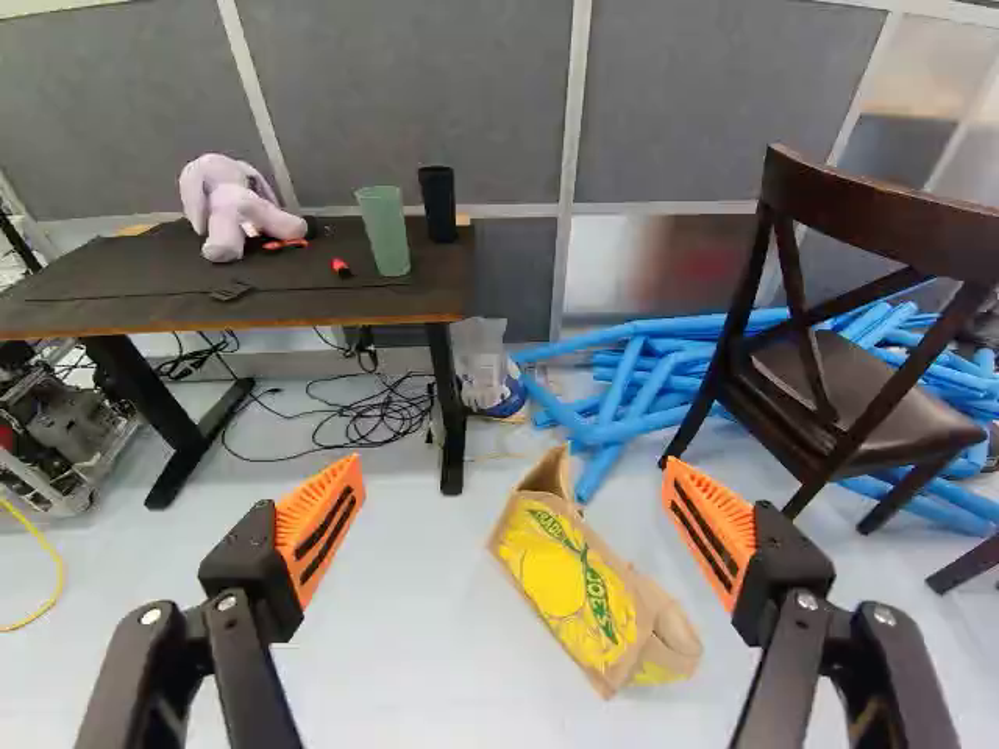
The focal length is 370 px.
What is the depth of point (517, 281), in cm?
135.3
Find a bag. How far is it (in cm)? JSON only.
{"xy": [576, 584], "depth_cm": 78.8}
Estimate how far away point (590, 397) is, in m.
1.376
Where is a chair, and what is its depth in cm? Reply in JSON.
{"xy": [899, 220], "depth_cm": 46.5}
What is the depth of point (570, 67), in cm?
97.2
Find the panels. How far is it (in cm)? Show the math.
Location: (422, 92)
Endpoints: (267, 102), (564, 102)
Size in the image = 564 − 267 = 297 px
Physical size ≈ 77.5 cm
Depth = focal length × physical size ÷ size in the image = 370 × 77.5 ÷ 297 = 96.5 cm
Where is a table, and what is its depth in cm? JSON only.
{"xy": [117, 287], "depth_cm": 76.9}
